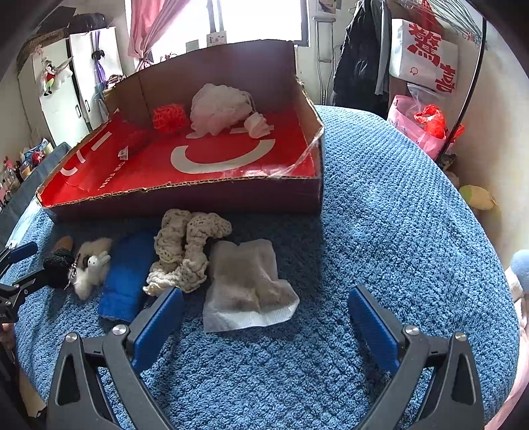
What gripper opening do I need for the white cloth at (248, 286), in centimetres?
about 4.6 centimetres
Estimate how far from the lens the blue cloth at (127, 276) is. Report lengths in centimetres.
about 11.4 centimetres
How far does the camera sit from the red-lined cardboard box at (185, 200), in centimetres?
about 13.4 centimetres
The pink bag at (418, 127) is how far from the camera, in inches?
about 18.9 inches
